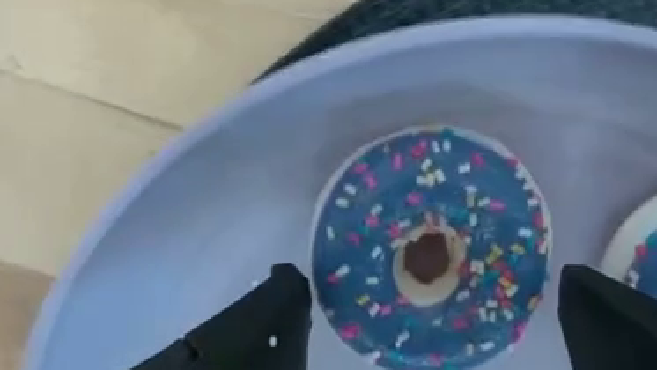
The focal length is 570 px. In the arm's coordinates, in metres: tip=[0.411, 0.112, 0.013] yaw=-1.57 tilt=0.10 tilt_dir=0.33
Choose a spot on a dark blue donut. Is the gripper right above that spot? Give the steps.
Dark blue donut: at (430, 251)
Spot straight below the gripper: (435, 284)
Gap right in the picture ≈ -0.002 m
Gap up in the picture ≈ 0.009 m
Picture right, in the arm's axes = (cos(yaw), sin(yaw)) = (cos(-1.57), sin(-1.57)) = (0.001, -1.000)
Picture up, in the arm's axes = (-sin(yaw), cos(yaw)) = (1.000, 0.001)
Move = gap right · picture right + gap up · picture up = -0.002 · (0.001, -1.000) + 0.009 · (1.000, 0.001) = (0.009, 0.002) m
New position = tip + move = (0.411, 0.112) + (0.009, 0.002) = (0.420, 0.114) m
Distance to move = √(0.009² + 0.002²) = 0.009 m
Lined up (within 0.02 m)? 0.009 < 0.02, so yes
